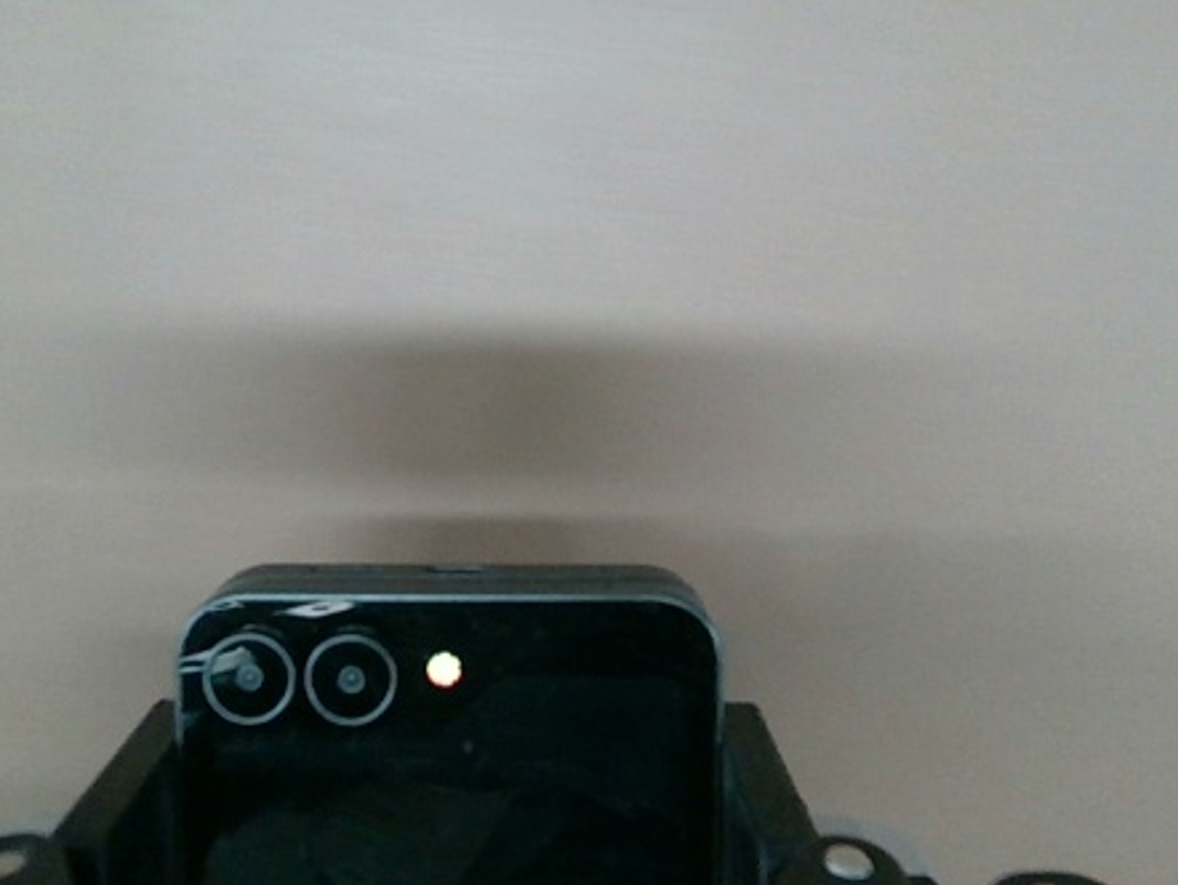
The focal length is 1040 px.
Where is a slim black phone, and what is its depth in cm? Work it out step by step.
Position in the image: (449, 766)
Edges: (182, 771), (715, 771)
Size in pixels = 715 - 182 = 533 px
Actual size ≈ 7.0 cm
Depth = focal length * actual size / size in pixels = 1040 * 7.0 / 533 = 13.7 cm
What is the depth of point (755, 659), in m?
0.229
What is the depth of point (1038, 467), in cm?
22.6
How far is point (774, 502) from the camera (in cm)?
22.5
